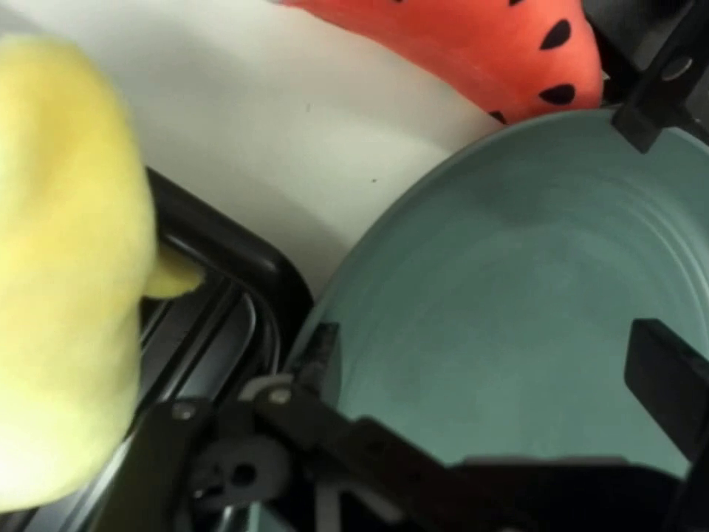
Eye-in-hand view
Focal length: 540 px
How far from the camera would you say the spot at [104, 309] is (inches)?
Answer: 4.5 in.
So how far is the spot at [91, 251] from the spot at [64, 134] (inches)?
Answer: 0.9 in.
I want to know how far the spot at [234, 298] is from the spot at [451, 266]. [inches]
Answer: 3.0 in.
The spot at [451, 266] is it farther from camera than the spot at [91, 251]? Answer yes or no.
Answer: Yes.
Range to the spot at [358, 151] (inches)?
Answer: 7.6 in.
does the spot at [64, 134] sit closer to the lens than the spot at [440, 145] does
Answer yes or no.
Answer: Yes.
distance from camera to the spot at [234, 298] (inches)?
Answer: 7.3 in.
